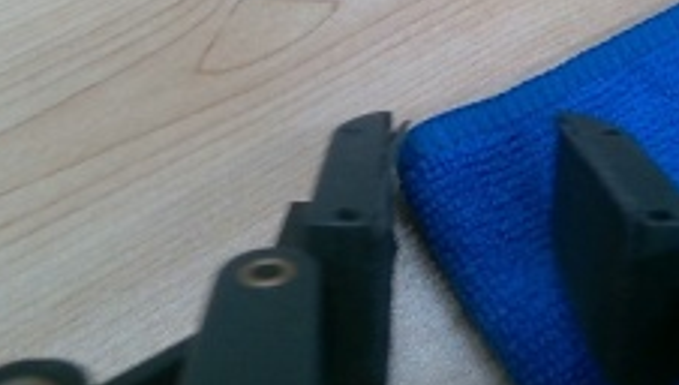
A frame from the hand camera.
Range to the spot at pixel (235, 329)? (Unit: metres)
Answer:
0.063
Range to the spot at pixel (112, 272)? (Unit: metres)
Answer:
0.111
Range to the spot at pixel (43, 124)? (Unit: metres)
Answer:
0.122
Range to the spot at pixel (316, 266)? (Unit: metres)
Answer:
0.071
Range to the spot at pixel (37, 7)? (Unit: metres)
Answer:
0.133
Range to the spot at pixel (55, 40)? (Unit: metres)
Answer:
0.130
How far is the spot at pixel (404, 85) from me, looking through this camera? (Unit: metres)
Answer:
0.124
